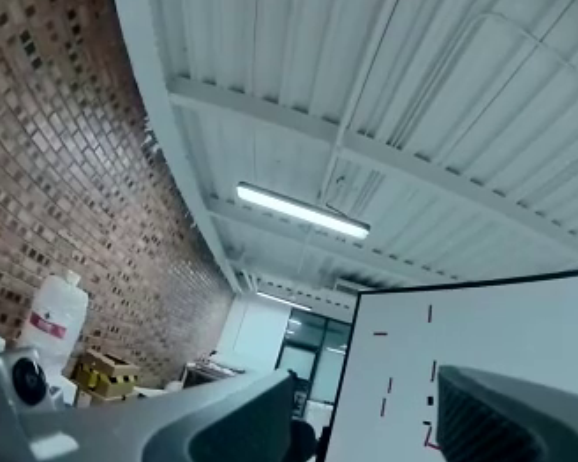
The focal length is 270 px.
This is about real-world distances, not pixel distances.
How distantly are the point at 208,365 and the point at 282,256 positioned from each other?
2265mm

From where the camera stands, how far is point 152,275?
8.483 ft

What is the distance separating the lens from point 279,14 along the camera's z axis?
136.9 cm

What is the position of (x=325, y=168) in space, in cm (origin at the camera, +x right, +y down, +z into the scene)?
(31.0, -56.5, 235.4)

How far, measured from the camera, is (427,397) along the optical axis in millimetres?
658

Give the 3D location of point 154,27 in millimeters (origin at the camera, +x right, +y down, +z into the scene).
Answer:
(-1081, -1469, 1696)

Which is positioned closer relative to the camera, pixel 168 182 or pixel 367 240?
pixel 168 182

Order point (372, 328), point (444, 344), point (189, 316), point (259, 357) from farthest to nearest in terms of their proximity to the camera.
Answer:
point (259, 357), point (189, 316), point (372, 328), point (444, 344)

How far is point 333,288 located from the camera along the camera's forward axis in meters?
4.337

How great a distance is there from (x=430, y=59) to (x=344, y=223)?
54.06 inches

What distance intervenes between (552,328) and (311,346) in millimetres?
4500

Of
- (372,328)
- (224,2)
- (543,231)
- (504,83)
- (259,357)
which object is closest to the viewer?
(372,328)

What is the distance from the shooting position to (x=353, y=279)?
4196 millimetres

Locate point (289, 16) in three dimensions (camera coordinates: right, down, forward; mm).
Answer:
(-63, -1258, 1358)

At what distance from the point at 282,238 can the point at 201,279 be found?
1378 mm

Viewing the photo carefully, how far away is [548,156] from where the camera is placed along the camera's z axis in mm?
1278

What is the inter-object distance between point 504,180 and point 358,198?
53.74 inches

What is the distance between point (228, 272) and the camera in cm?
487.6

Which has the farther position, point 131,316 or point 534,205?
point 131,316

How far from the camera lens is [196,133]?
2623mm

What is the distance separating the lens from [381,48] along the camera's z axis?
129.9 cm

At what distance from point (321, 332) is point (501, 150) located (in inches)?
163.76

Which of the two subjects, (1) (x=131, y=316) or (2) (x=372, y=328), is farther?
(1) (x=131, y=316)
